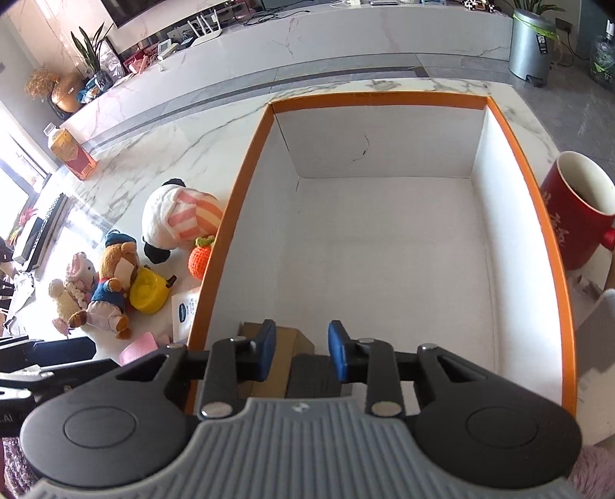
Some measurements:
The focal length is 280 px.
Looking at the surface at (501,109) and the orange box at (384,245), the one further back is the surface at (501,109).
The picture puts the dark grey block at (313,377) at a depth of 16.5 cm.
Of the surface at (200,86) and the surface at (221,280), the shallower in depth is the surface at (221,280).
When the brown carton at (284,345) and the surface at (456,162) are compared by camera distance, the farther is the surface at (456,162).
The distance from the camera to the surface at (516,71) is 97.9 cm.
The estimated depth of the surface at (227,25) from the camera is 130.6 cm.
